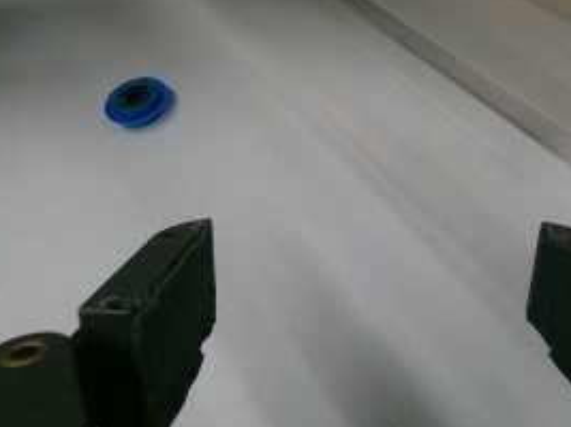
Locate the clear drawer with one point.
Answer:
[535,30]

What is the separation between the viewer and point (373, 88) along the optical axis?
0.675ft

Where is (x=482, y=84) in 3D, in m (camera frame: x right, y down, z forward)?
(0.086, -0.056, 0.195)

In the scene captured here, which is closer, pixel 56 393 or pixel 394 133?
pixel 56 393

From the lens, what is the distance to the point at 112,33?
265 millimetres

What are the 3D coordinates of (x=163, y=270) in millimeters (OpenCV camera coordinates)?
(-19, 9, 75)

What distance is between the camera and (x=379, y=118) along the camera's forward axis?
196mm

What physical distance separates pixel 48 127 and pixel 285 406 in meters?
0.18

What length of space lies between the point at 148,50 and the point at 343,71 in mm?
106

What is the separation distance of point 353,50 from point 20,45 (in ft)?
0.62

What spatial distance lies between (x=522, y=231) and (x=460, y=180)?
3.0 centimetres

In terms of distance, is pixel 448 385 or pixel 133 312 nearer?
pixel 133 312

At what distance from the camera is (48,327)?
175 millimetres

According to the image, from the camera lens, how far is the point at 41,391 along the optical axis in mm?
57

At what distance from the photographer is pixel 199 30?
0.826 feet

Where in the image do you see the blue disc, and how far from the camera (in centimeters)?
(137, 103), 21.9 centimeters

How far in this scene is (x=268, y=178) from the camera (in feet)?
0.62

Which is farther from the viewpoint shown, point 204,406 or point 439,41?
point 439,41

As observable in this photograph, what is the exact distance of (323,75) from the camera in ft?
0.71
